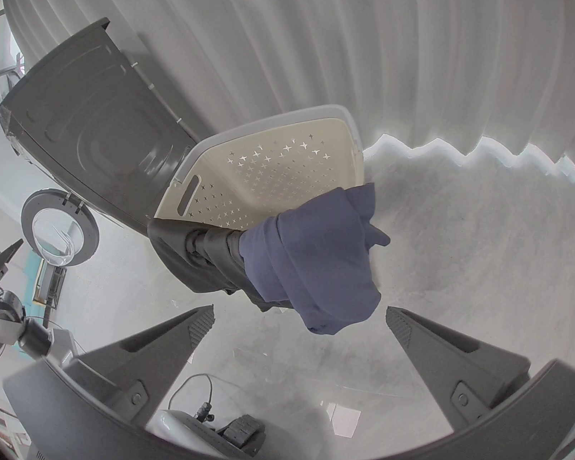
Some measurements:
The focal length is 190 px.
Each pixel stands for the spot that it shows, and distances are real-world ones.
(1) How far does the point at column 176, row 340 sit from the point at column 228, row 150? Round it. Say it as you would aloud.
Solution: forty-two centimetres
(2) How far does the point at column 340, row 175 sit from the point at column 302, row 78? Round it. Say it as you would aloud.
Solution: thirty-four centimetres
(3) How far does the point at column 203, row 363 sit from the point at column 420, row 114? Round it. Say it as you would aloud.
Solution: one hundred six centimetres
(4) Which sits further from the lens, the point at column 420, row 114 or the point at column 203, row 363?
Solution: the point at column 203, row 363
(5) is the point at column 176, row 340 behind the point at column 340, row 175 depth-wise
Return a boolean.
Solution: false
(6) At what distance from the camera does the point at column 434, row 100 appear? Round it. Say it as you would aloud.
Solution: thirty-seven centimetres
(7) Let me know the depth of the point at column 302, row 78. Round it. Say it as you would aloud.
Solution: forty-five centimetres
